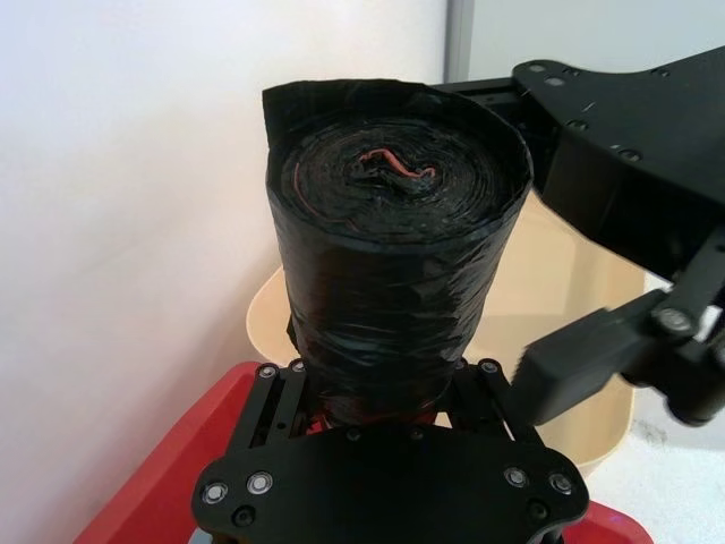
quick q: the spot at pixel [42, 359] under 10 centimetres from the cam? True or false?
False.
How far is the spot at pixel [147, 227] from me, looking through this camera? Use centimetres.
About 24.7 centimetres from the camera.
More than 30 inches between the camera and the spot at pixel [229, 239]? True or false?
False.
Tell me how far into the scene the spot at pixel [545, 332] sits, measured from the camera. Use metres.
It's about 0.383 metres away.
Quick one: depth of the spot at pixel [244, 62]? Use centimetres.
28.4 centimetres, roughly.
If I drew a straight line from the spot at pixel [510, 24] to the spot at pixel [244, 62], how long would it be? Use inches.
Around 19.9 inches, point to point.
